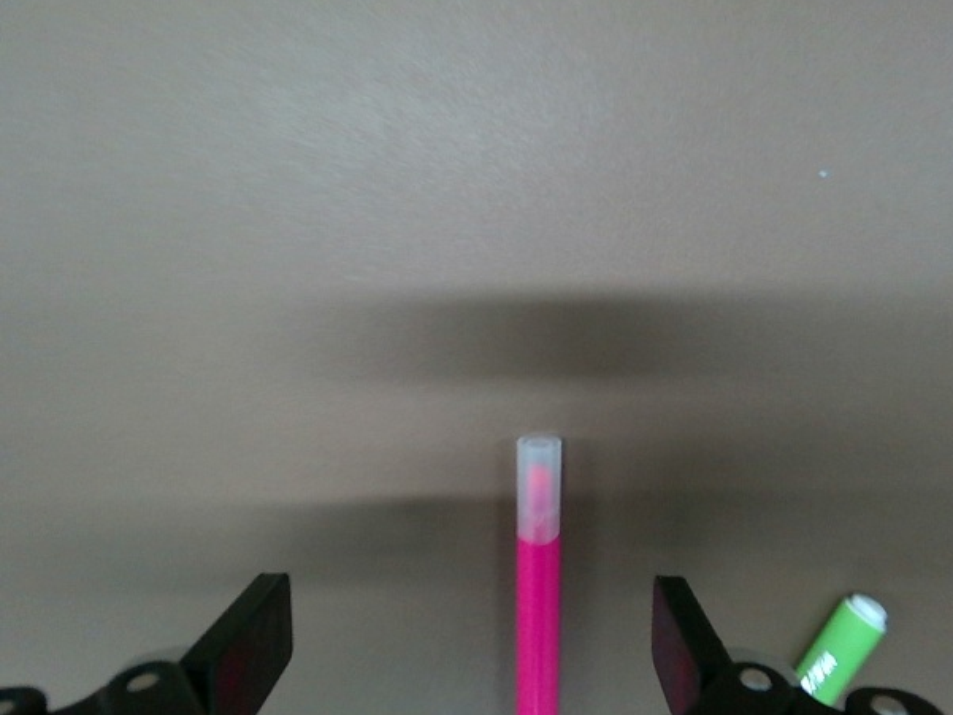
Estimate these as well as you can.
- how far sideways is the lime-green pen at (x=841, y=647) from the tool tip
Tell me briefly.
- Around 13.0 centimetres right.
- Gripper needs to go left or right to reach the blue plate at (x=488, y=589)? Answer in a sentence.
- I don't see a blue plate.
- State the lateral offset of the pink marker at (x=538, y=606) with respect to the gripper tips. Tell me briefly.
- From here, 2.0 centimetres right.
